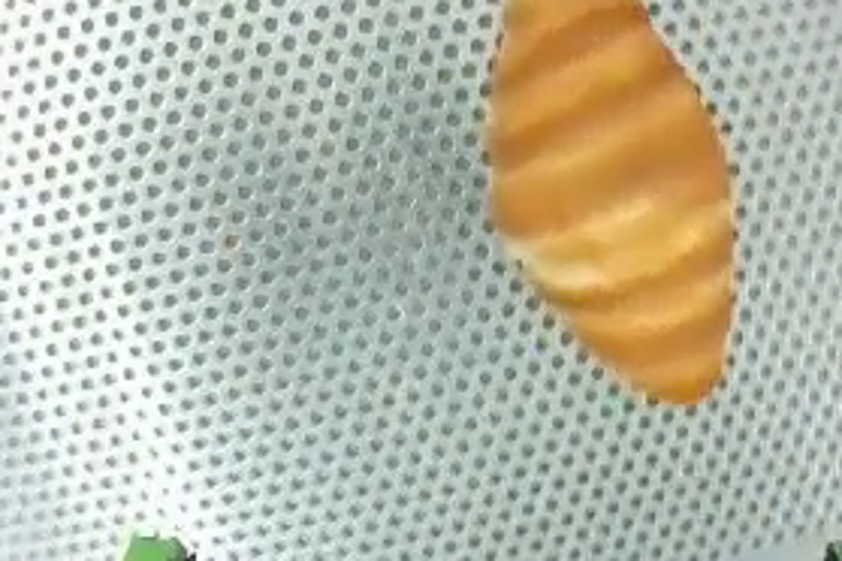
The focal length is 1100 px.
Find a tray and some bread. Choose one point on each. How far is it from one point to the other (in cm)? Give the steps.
Tray: at (146, 179), depth ≈ 33.3 cm
Bread: at (611, 206), depth ≈ 30.2 cm
Gap across the image ≈ 14.3 cm
Depth gap = 33.3 − 30.2 = 3.1 cm
Straight-line distance = √(gap across the image² + depth gap²) = √(14.3² + 3.1²) = 14.6 cm
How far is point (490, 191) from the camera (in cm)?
32.5
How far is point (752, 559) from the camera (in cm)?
37.8
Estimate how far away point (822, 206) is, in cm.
35.7
